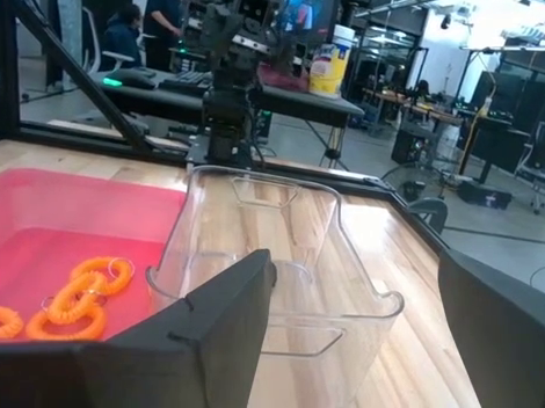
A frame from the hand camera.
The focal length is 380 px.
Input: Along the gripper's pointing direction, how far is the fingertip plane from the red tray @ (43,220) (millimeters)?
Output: Looks like 283 mm.
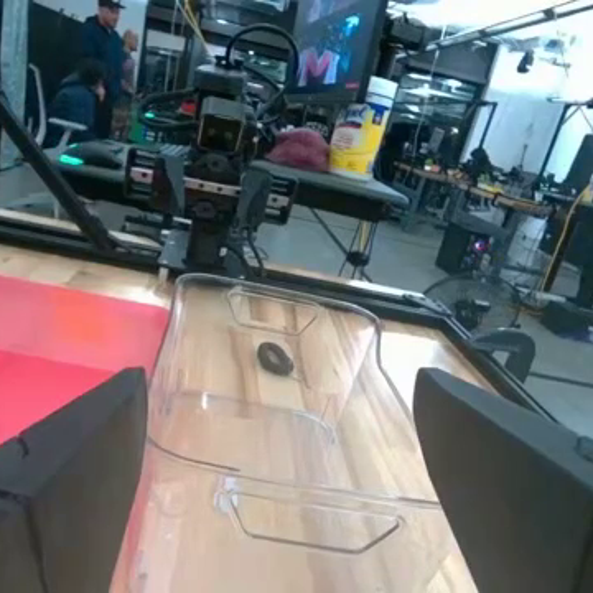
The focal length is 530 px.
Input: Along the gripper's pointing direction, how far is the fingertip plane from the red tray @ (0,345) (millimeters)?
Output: Looks like 327 mm.
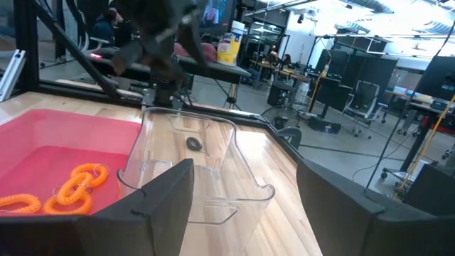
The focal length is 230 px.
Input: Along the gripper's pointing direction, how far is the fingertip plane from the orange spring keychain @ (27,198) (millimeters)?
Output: Looks like 139 mm.
